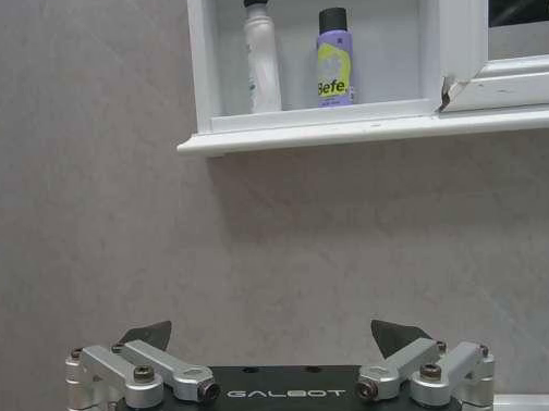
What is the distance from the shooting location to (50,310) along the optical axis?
0.66 meters

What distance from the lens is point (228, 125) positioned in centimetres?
51.4

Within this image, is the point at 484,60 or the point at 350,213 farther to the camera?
the point at 350,213

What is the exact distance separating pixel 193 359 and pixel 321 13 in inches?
20.68

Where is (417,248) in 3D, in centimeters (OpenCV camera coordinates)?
(19.9, 6.1, 60.6)

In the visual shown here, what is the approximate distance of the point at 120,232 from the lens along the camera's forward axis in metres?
0.64

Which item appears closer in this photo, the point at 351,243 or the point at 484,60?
the point at 484,60

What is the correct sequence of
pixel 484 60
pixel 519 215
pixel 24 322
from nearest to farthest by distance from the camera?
1. pixel 484 60
2. pixel 519 215
3. pixel 24 322

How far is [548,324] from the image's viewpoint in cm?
59.9

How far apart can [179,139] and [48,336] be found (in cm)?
38.8

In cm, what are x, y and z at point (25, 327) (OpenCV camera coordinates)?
(-40.9, 20.1, 66.6)

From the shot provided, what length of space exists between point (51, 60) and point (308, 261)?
48.4 centimetres

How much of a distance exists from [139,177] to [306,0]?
1.116ft

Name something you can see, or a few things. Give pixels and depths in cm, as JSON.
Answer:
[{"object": "facial cleanser", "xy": [259, 54], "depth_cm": 54.1}, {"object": "purple shampoo bottle", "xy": [336, 59], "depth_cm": 52.9}]

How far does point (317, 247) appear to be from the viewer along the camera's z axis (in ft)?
2.03

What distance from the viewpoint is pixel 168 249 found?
2.099ft

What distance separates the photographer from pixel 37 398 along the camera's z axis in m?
0.68

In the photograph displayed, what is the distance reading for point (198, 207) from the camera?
630 mm
